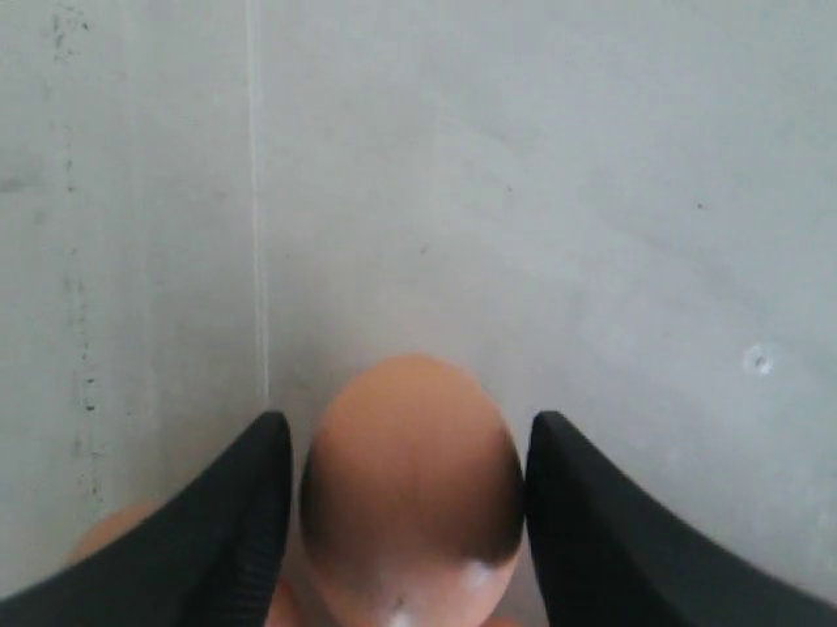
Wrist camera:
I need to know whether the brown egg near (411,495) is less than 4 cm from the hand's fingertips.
yes
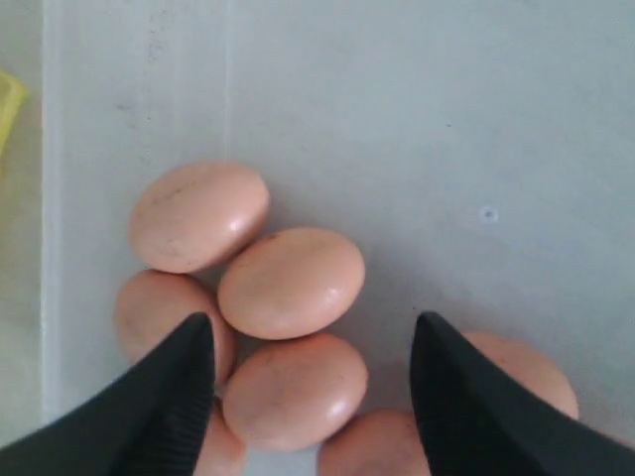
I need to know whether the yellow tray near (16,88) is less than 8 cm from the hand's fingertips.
no
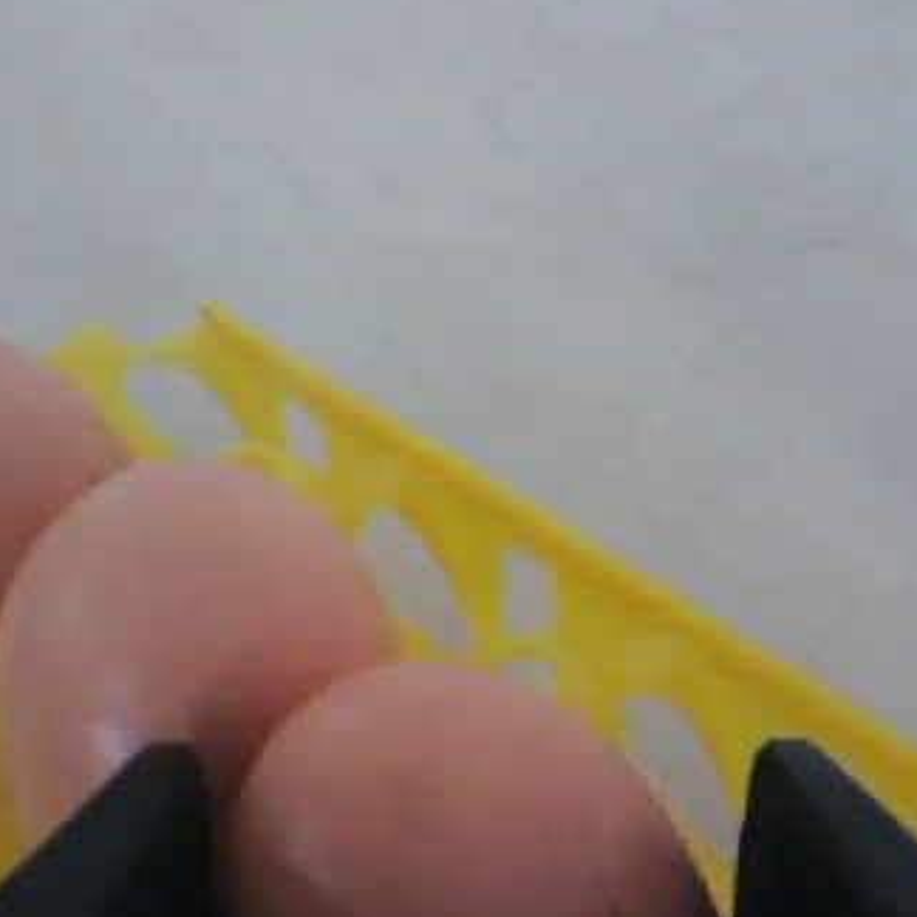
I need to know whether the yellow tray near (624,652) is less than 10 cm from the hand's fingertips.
yes
